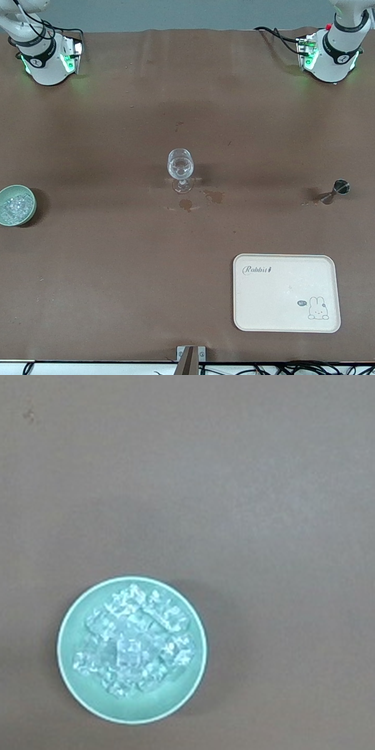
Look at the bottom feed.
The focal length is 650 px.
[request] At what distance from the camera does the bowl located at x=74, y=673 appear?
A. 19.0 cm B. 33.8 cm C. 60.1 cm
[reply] C. 60.1 cm
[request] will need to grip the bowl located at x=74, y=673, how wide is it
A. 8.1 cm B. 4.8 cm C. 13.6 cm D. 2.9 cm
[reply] C. 13.6 cm
